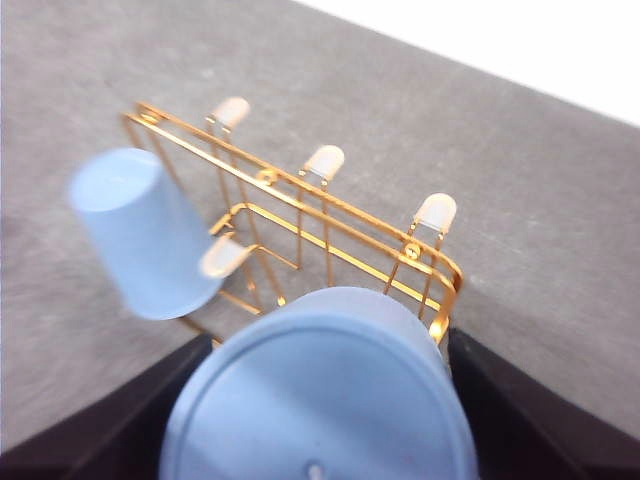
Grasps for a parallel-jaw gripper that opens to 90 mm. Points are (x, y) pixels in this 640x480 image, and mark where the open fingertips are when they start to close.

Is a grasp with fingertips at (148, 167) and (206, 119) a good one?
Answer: No

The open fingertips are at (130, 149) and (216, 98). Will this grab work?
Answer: No

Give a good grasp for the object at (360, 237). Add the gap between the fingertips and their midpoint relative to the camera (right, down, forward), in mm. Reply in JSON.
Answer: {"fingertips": [[264, 260], [352, 185]], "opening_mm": 73, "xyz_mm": [-11, -10, 264]}

